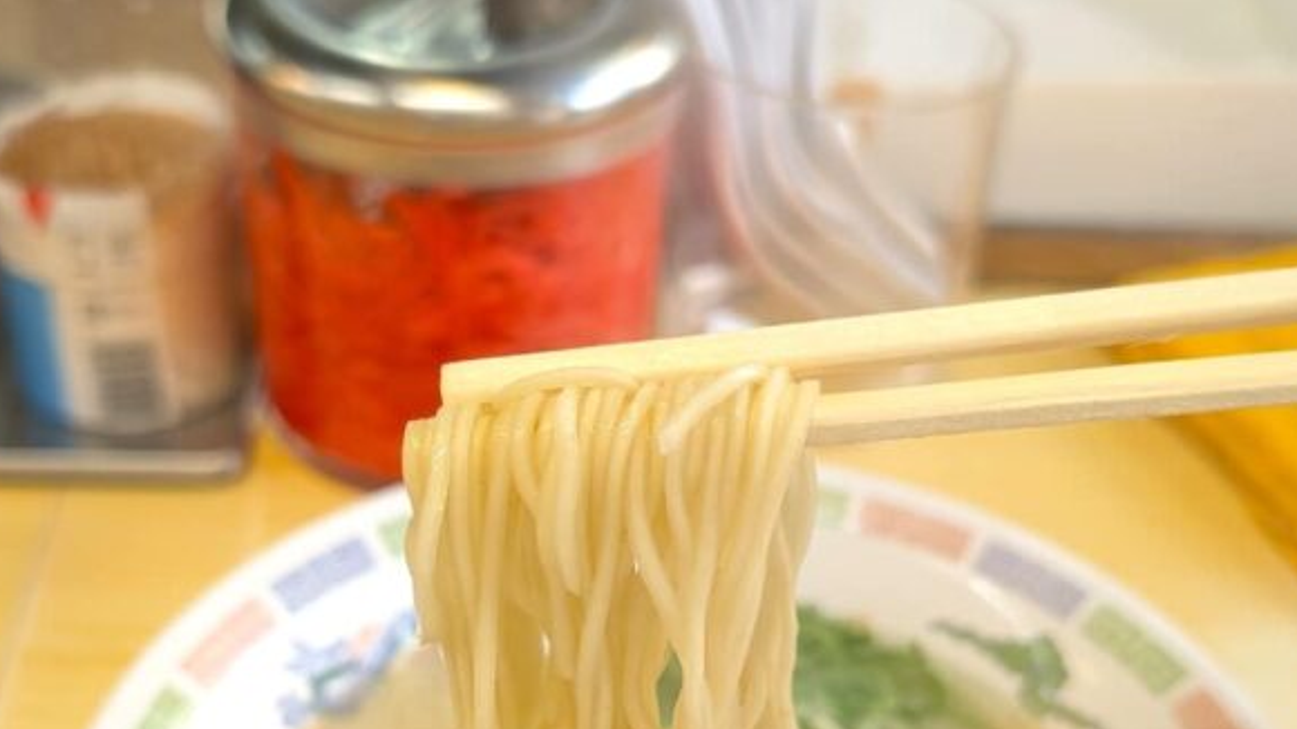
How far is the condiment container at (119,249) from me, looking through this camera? Roughly 529 mm from the viewpoint.
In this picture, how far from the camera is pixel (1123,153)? It's 611 mm away.
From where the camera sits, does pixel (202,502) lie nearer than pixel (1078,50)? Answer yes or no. yes
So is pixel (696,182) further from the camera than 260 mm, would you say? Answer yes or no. yes
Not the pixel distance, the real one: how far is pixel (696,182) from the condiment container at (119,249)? approx 135 mm
